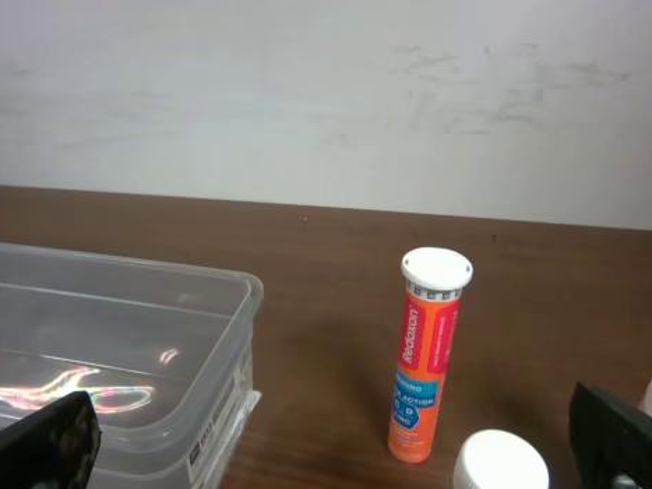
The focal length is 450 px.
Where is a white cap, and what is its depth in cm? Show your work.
Position in the image: (501, 474)
Endpoints: (455, 466), (545, 466)
Size in pixels = 545 - 455 = 90 px
Physical size ≈ 2.9 cm
Distance = focal length × physical size / size in pixels = 450 × 2.9 / 90 = 14.5 cm
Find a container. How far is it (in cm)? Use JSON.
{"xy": [436, 267], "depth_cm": 22.2}
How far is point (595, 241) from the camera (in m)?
0.540
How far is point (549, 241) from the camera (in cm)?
54.0
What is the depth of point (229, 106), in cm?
58.0
